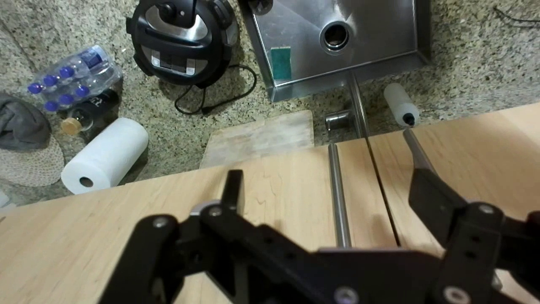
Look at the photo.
The camera is separated from point (509, 181) by 11.9 inches.
In terms of distance to the camera, between point (246, 164) and the handle at pixel (340, 199) the larger belongs to point (246, 164).
The distance between the camera and point (189, 165) comes out to 47.6 inches.
Between point (265, 170) and point (193, 230), the one closer to the camera is point (193, 230).
The distance separating point (0, 15) and the handle at pixel (340, 199) is roughly 44.6 inches.
The camera sees point (238, 112) at a depth of 43.1 inches.
